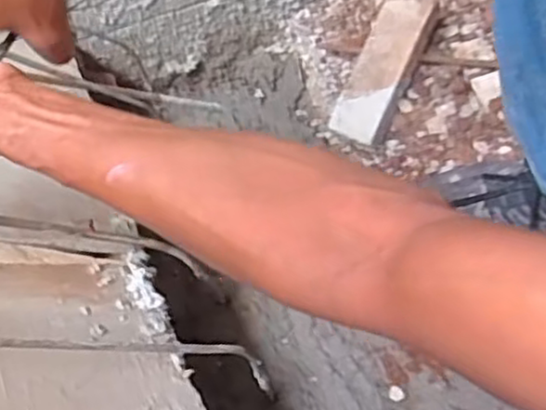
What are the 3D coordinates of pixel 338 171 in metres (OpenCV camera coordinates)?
(0.036, -0.018, 0.383)

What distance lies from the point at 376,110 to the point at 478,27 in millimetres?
196

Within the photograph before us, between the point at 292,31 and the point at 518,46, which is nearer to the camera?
the point at 518,46

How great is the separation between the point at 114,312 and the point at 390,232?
13.32 inches

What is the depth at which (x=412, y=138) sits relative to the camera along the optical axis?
881mm

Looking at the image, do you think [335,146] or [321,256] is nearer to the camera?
[321,256]

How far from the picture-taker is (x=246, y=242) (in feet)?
1.216

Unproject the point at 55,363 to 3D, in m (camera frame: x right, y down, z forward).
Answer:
(-0.169, 0.123, 0.538)

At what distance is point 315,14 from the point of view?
1.002 metres

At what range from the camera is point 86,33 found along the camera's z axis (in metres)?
0.890

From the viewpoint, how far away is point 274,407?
0.753 meters

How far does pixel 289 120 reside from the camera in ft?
3.239

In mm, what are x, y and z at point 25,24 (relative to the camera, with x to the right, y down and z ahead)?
(-156, -114, 429)

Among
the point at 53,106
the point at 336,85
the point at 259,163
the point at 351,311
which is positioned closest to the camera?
the point at 351,311

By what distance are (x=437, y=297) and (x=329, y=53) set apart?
0.714 metres

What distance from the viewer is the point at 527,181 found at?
70.8cm

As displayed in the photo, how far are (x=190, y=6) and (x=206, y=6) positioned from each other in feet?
0.078

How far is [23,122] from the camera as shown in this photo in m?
0.447

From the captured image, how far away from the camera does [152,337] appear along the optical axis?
613mm

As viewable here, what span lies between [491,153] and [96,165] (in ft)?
1.816

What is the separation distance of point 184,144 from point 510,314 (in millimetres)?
213

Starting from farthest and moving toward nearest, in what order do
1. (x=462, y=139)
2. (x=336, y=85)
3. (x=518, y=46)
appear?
1. (x=336, y=85)
2. (x=462, y=139)
3. (x=518, y=46)

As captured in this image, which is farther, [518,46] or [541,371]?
[518,46]
